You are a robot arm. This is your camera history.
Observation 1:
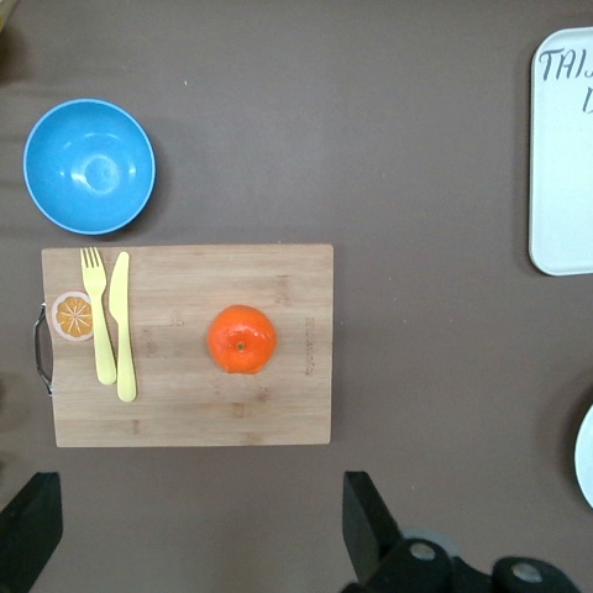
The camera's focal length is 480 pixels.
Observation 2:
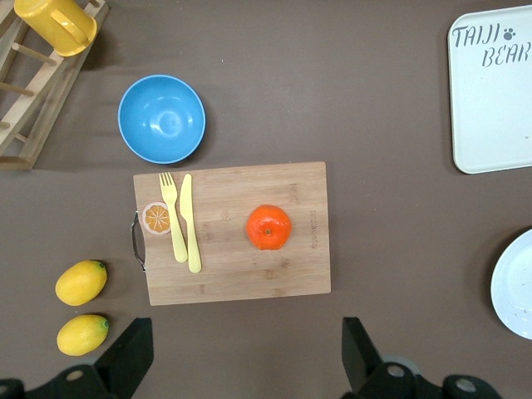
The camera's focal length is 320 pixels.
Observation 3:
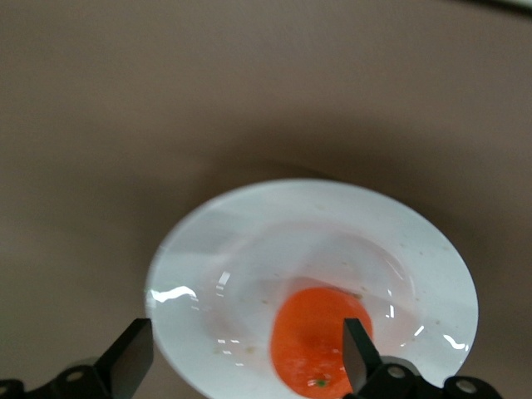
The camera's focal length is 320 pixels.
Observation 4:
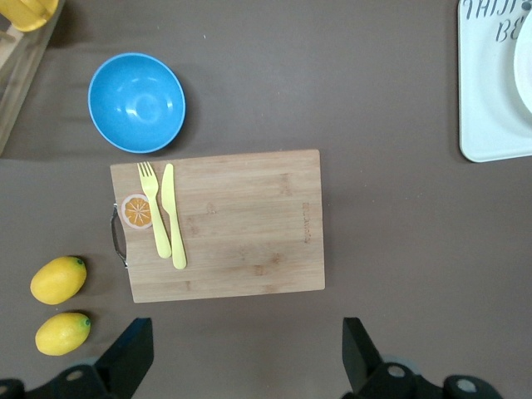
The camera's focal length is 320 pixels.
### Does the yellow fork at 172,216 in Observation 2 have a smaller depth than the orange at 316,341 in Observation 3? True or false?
False

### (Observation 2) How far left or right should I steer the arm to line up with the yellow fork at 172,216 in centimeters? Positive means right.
-15.4

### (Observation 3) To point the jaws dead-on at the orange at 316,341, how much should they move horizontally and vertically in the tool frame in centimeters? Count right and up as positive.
[4.2, -3.4]

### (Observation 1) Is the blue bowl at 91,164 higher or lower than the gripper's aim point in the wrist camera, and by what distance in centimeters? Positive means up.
18.0

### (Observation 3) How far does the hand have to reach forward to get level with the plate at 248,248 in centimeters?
6.2

